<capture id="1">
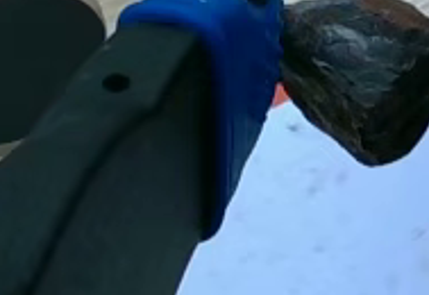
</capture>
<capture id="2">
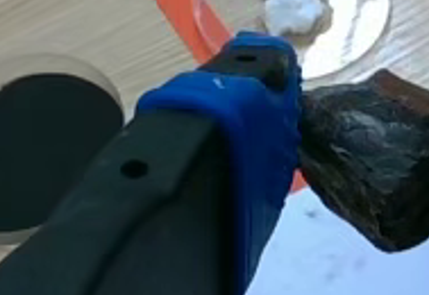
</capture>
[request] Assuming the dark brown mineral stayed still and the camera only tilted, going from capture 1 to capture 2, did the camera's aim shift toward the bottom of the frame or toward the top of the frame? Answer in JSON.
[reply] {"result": "toward the top of the frame"}
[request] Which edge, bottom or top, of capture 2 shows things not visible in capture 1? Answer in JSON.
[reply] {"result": "top"}
